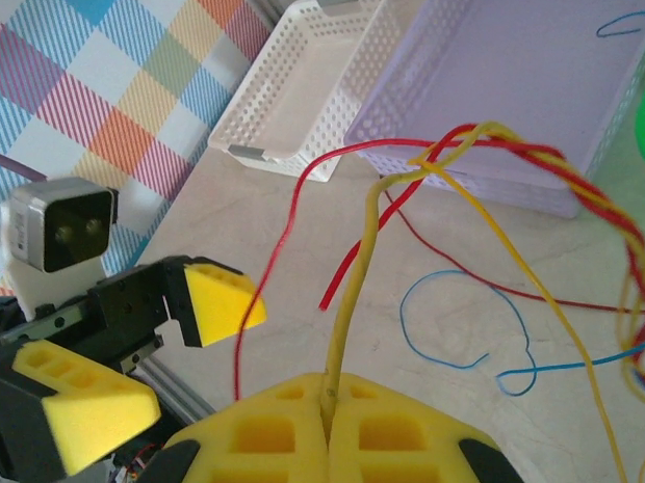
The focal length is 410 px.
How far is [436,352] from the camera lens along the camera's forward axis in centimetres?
40.2

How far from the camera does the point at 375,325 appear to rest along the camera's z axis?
1.472ft

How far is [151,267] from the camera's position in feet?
0.87

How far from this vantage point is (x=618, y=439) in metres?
0.30

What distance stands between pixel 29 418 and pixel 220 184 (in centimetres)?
59.2

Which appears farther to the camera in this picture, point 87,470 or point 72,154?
point 72,154

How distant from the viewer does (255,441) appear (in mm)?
72

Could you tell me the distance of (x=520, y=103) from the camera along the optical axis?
468 millimetres

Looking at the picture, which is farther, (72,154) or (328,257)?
(72,154)

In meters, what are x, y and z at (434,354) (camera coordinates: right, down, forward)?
(0.110, 0.112, 0.402)

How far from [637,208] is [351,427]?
0.41m

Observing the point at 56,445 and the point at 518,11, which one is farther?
the point at 518,11

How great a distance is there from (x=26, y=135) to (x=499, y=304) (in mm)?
703

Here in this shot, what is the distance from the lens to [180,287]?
27.4 centimetres

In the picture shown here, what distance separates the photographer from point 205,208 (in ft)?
2.34

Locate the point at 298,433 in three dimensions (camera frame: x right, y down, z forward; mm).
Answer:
(-4, 32, 67)

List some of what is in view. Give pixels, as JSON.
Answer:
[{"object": "thick yellow cable", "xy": [356, 272]}, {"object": "blue cable", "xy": [519, 317]}, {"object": "blue wire", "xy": [621, 18]}]

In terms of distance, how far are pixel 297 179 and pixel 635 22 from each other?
0.43 metres
